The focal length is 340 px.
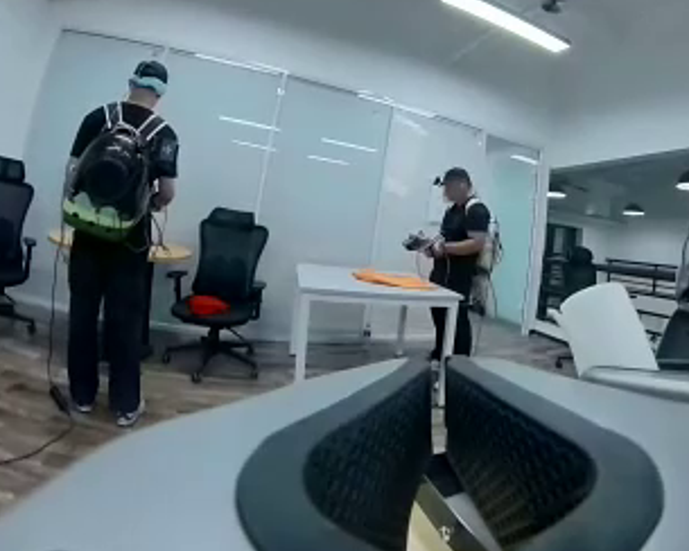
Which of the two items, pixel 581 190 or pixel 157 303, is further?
pixel 581 190

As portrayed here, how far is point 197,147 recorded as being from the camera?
272.9 cm

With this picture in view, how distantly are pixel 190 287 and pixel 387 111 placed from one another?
2.350m

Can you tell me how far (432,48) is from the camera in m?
2.989

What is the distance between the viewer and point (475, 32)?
293.4 centimetres

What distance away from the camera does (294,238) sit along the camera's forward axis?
3.027 metres

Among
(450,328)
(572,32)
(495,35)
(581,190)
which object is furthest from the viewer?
(581,190)

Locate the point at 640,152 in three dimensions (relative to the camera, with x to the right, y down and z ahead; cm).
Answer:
(281.9, -108.8, 233.4)

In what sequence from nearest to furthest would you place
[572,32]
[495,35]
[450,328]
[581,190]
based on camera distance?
1. [450,328]
2. [572,32]
3. [495,35]
4. [581,190]

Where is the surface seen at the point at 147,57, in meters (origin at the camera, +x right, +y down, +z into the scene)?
(-1.803, -1.731, 2.505)

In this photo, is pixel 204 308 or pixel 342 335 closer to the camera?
pixel 204 308

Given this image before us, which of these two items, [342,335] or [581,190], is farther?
[581,190]

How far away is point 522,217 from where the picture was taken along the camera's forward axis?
365.5 centimetres

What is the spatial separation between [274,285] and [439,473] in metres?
2.684

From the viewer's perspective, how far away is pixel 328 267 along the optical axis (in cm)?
278.0

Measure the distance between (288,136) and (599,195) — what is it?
4.729 metres

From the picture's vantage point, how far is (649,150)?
2.228 metres

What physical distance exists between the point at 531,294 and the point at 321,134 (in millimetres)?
3068

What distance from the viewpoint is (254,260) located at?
8.546ft

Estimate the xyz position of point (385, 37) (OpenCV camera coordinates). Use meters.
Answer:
(0.302, -2.362, 2.879)

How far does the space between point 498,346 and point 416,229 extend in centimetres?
151.5

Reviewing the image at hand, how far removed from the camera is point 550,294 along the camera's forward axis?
14.534 ft

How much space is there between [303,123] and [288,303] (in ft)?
5.221
